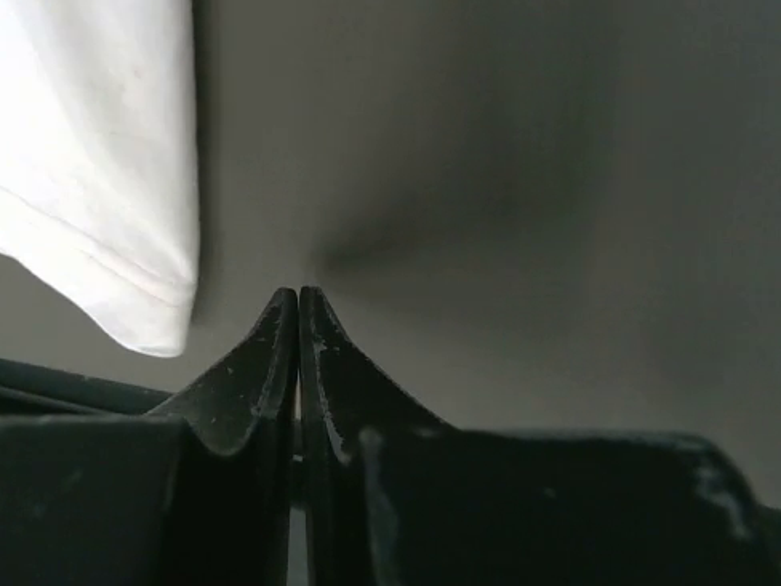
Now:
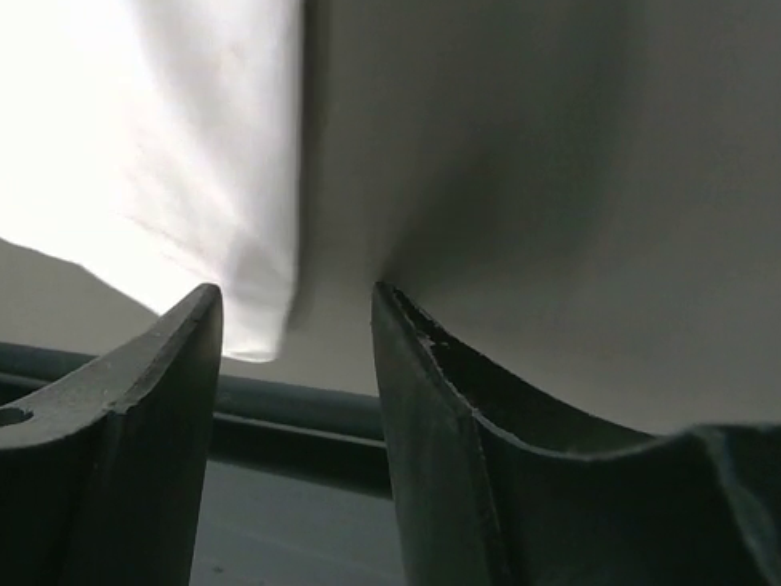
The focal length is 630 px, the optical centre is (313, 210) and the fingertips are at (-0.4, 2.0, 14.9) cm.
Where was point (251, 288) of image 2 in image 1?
[158, 287]
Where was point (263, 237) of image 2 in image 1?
[166, 241]
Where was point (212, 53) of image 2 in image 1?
[118, 74]
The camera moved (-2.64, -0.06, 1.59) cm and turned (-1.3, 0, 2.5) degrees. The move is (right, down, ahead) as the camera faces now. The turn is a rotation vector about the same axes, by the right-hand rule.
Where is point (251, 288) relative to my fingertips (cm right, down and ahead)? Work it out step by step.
In image 1: (158, 287)
Lens distortion: small
Without the rotation = (158, 287) rotated by (1.3, 0, -2.5) degrees = (162, 279)
Shift in x = 162 - 251 = -89 px
Pixels from centre = 162 - 313 = -151 px
Depth = (focal length × move right - pixels from centre × move ahead) / shift = (630 × (-2.64) - (-151) × 1.59) / (-89) = (-1663.2 - (-240.09)) / (-89) = -1423.11 / (-89) = 16.0 cm
Right of the camera = (x - centre x) × depth / focal length = (251 - 313) × 16.0 / 630 = -1.6 cm
Down from the camera = (y - centre y) × depth / focal length = (288 - 210) × 16.0 / 630 = 2.0 cm
Offset = (right, down, depth) - fingertips = (-1.6, 2.0, 16.0) - (-0.4, 2.0, 14.9) = (-1.2, 0.0, 1.1) cm
Between the fingers? maybe
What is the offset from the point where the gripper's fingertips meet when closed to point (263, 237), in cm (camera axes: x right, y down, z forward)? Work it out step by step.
In image 1: (166, 241)
Lens distortion: small
Without the rotation = (166, 241) rotated by (1.3, 0, -2.5) degrees = (167, 233)
Shift in x = 167 - 263 = -96 px
Pixels from centre = 167 - 313 = -146 px
Depth = (focal length × move right - pixels from centre × move ahead) / shift = (630 × (-2.64) - (-146) × 1.59) / (-96) = (-1663.2 - (-232.14)) / (-96) = -1431.06 / (-96) = 14.9 cm
Right of the camera = (x - centre x) × depth / focal length = (263 - 313) × 14.9 / 630 = -1.2 cm
Down from the camera = (y - centre y) × depth / focal length = (237 - 210) × 14.9 / 630 = 0.6 cm
Offset = (right, down, depth) - fingertips = (-1.2, 0.6, 14.9) - (-0.4, 2.0, 14.9) = (-0.8, -1.4, 0.0) cm
Between the fingers? maybe
